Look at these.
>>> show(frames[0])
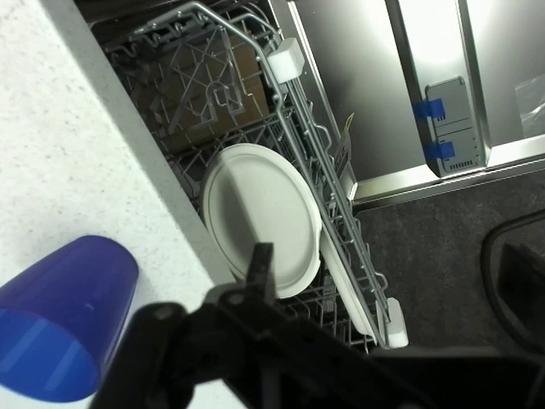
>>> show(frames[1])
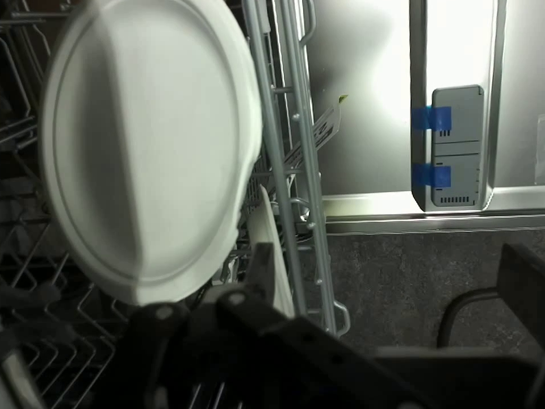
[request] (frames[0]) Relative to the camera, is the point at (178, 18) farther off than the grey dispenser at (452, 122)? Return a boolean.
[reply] False
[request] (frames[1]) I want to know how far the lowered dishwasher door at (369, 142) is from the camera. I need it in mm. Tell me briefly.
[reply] Around 718 millimetres.
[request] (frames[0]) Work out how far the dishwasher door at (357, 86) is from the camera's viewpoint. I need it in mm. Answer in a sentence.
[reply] The camera is 871 millimetres from the dishwasher door at (357, 86).
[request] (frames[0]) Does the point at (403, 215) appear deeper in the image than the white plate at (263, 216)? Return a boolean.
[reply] True
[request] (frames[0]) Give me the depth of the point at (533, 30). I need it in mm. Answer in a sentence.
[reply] Its depth is about 746 millimetres.
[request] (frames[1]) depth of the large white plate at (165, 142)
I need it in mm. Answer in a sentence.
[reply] Its depth is about 230 millimetres.
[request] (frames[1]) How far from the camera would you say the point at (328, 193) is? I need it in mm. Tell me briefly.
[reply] Maybe 770 millimetres.
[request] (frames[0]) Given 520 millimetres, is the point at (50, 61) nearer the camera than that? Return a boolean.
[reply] True
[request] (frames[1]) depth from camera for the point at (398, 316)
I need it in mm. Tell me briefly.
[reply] 1054 millimetres.
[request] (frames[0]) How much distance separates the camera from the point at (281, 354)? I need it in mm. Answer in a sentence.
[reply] Its depth is about 89 millimetres.
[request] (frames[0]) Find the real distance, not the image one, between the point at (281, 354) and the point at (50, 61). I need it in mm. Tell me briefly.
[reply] Somewhere around 213 millimetres.
